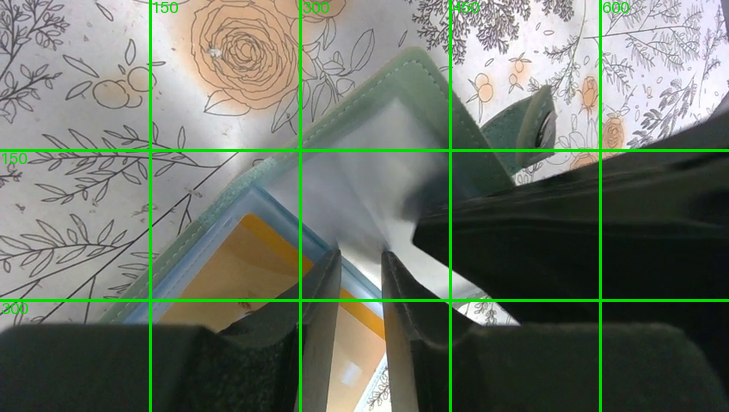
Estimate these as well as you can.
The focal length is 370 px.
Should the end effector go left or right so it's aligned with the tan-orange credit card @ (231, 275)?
Left.
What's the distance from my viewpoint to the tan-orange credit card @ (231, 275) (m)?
About 0.134 m.
